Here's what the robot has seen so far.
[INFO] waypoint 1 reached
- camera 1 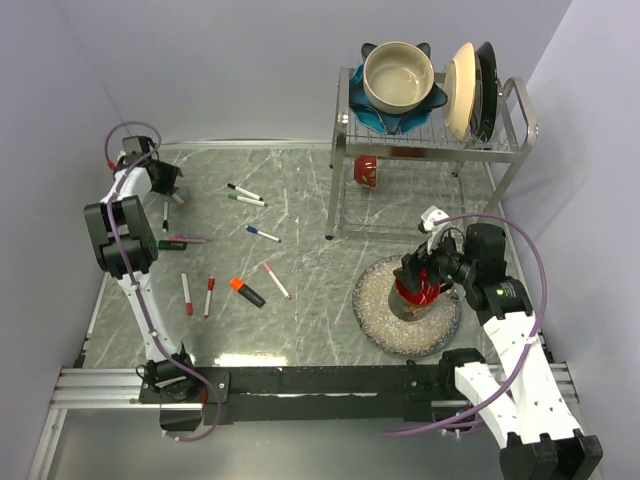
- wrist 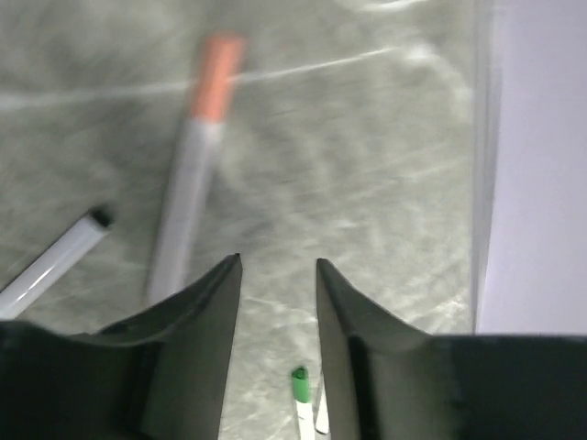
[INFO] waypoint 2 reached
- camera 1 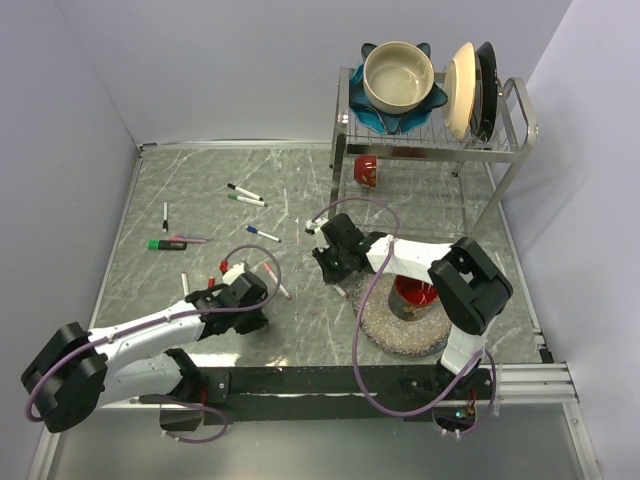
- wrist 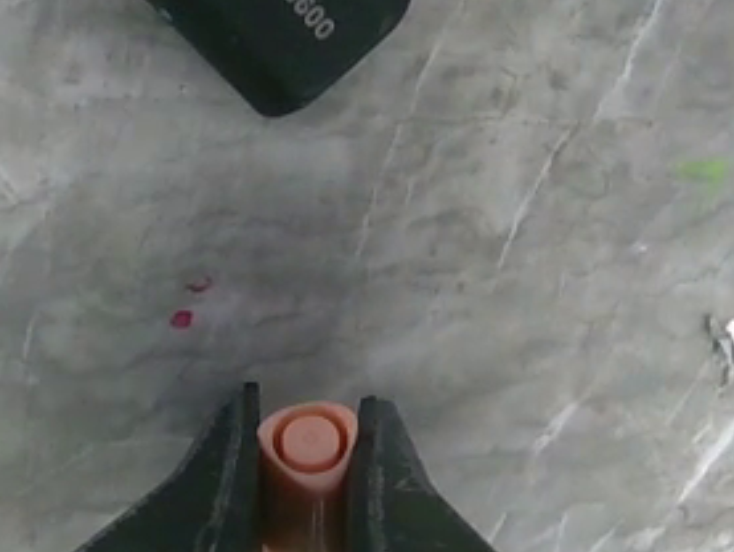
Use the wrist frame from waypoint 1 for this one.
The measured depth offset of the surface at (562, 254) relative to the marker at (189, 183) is 15.9 cm.
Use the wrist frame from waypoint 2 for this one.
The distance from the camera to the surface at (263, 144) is 13.5 cm.
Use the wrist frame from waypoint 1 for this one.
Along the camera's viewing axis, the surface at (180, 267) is 16.7 cm out.
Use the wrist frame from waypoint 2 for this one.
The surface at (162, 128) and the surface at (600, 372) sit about 8.4 cm from each other.
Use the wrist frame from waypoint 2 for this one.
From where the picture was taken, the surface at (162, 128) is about 13.0 cm away.
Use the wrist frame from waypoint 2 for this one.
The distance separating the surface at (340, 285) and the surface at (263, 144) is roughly 2.5 cm.
